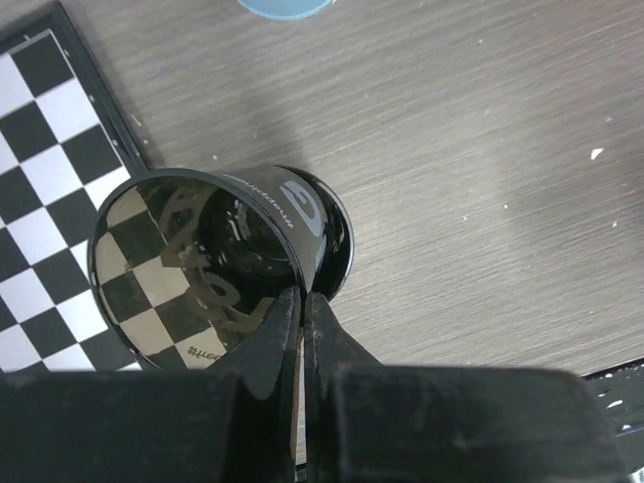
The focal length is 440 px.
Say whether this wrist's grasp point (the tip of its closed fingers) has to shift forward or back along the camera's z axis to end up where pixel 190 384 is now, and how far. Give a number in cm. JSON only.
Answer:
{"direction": "back", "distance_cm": 11.6}

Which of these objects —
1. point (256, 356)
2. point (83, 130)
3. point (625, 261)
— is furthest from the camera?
point (625, 261)

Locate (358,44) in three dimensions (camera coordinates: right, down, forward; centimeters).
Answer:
(2.8, -15.0, 33.3)

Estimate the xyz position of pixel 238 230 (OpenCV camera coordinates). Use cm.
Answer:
(-4.3, -0.6, 22.5)

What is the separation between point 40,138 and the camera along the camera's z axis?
0.316m

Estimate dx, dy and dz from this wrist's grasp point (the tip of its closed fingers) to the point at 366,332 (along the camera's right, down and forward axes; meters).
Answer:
(0.046, 0.060, 0.229)

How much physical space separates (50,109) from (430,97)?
28.7cm

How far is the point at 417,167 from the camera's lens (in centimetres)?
35.3

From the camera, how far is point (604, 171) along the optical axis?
36.0 centimetres

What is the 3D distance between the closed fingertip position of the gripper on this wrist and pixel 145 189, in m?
0.070

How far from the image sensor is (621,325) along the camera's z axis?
1.270 ft

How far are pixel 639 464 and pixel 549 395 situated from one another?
509 millimetres

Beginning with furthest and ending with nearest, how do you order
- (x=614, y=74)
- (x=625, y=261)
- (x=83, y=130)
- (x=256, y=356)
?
(x=625, y=261) > (x=614, y=74) > (x=83, y=130) > (x=256, y=356)

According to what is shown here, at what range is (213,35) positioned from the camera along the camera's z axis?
1.073ft

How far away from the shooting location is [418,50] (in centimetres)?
33.6

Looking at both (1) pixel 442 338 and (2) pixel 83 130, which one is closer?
(2) pixel 83 130

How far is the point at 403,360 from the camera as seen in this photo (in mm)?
385

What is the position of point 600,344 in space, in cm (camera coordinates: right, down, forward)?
(24.7, 9.1, 39.0)

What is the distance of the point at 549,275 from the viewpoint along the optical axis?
37.5 centimetres

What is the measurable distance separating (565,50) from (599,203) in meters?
0.126

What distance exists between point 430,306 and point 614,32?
25.7 cm

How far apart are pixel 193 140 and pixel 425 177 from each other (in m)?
0.188

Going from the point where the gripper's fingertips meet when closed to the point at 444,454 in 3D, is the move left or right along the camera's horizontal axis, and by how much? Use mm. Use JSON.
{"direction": "right", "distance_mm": 16}

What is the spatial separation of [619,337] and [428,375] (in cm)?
44.4

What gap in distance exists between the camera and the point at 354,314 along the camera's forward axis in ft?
1.229

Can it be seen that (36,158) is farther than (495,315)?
No
